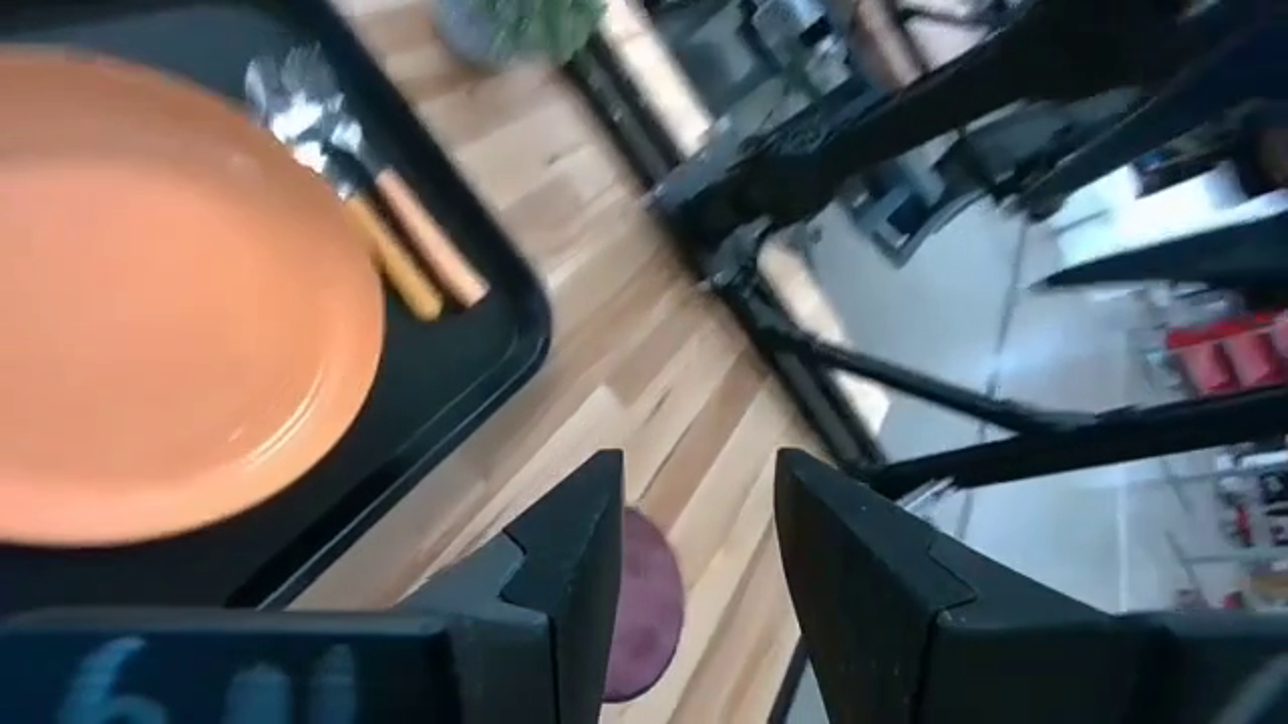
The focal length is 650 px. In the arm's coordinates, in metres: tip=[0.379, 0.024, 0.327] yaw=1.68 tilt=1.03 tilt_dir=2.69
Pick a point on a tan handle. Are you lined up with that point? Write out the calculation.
Tan handle: at (467, 284)
Where the gripper would land if it went straight down: (241, 622)
Error right in the image ≈ 0.085 m
Error up in the image ≈ 0.235 m
Image right, in the arm's axes = (cos(yaw), sin(yaw)) = (cos(1.68), sin(1.68)) = (-0.109, 0.994)
Image up, in the arm's axes = (-sin(yaw), cos(yaw)) = (-0.994, -0.109)
Move = error right × image right + error up × image up = 0.085 × (-0.109, 0.994) + 0.235 × (-0.994, -0.109) = (-0.243, 0.059) m
New position = tip + move = (0.379, 0.024) + (-0.243, 0.059) = (0.136, 0.083) m
Length of the move = √((-0.243)² + 0.059²) = 0.250 m
Lined up (within 0.02 m)? 0.250 ≥ 0.02, so no
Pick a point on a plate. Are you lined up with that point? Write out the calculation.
Plate: at (194, 298)
Where the gripper would land if it went straight down: (241, 622)
Error right in the image ≈ -0.067 m
Error up in the image ≈ 0.165 m
Image right, in the arm's axes = (cos(yaw), sin(yaw)) = (cos(1.68), sin(1.68)) = (-0.109, 0.994)
Image up, in the arm's axes = (-sin(yaw), cos(yaw)) = (-0.994, -0.109)
Move = error right × image right + error up × image up = -0.067 × (-0.109, 0.994) + 0.165 × (-0.994, -0.109) = (-0.157, -0.085) m
New position = tip + move = (0.379, 0.024) + (-0.157, -0.085) = (0.222, -0.061) m
Length of the move = √((-0.157)² + (-0.085)²) = 0.179 m
Lined up (within 0.02 m)? 0.179 ≥ 0.02, so no
